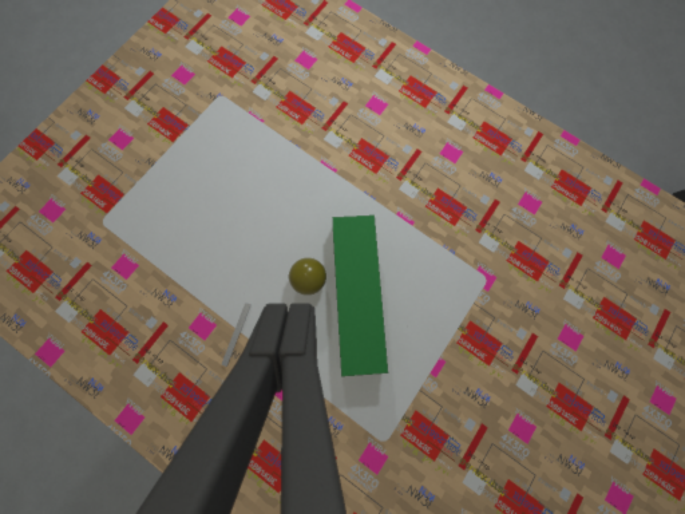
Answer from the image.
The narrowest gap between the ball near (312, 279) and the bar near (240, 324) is 7.4cm.
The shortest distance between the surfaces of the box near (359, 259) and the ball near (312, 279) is 1.4cm.
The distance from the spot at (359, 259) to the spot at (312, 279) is 7.3cm.
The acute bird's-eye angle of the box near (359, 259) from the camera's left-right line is 86°.
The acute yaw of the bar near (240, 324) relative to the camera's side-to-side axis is 72°.
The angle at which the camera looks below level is 80°.
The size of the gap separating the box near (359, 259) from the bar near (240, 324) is 13.5cm.
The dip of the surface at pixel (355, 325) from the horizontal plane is 0°.
